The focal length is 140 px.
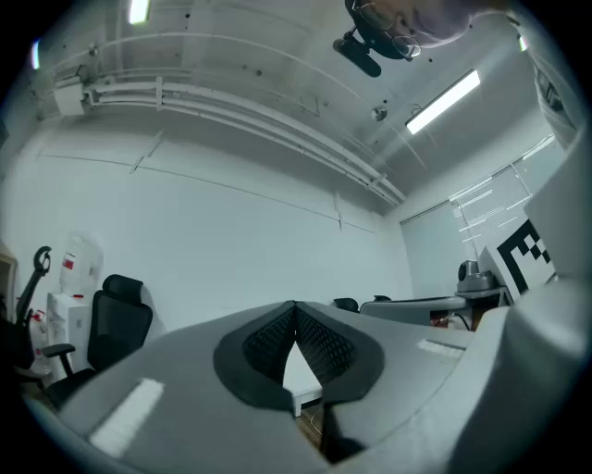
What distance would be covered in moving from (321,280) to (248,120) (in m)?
1.860

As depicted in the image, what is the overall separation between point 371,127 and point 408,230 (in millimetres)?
2103

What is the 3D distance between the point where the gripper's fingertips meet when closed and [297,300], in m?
1.254

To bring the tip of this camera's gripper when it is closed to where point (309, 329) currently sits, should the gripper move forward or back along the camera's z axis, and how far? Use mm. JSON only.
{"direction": "back", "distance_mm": 25}

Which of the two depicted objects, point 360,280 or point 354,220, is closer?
point 360,280

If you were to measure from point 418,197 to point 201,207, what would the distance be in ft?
11.394

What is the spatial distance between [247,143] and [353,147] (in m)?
2.006

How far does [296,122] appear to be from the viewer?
1.242m

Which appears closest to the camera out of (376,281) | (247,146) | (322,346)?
(322,346)

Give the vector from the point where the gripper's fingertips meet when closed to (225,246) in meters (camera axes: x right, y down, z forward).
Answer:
(-0.604, 0.051, 0.994)

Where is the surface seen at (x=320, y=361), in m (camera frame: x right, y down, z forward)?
(0.016, 0.083, 0.072)

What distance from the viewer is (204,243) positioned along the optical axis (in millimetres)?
1029

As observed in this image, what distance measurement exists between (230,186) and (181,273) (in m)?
0.936

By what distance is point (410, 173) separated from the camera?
7.813ft

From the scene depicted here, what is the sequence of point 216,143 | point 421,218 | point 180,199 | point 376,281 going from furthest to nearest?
point 421,218
point 376,281
point 216,143
point 180,199

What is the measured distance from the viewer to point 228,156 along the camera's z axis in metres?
1.440

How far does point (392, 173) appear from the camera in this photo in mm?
2767

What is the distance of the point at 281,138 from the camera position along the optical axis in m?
1.412

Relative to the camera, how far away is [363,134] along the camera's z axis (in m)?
2.202

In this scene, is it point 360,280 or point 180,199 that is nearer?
point 180,199

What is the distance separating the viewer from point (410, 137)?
1.872 m

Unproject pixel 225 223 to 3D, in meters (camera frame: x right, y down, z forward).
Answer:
(-0.633, -0.098, 1.172)

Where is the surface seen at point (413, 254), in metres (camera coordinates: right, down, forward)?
(2.174, 0.366, 2.135)

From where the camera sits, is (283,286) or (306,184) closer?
(283,286)

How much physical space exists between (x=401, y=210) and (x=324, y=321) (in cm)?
327.7

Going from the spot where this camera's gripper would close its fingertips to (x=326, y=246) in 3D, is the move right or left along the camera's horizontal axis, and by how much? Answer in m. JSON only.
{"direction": "right", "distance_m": 0.353}

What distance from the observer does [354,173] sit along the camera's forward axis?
1857 millimetres
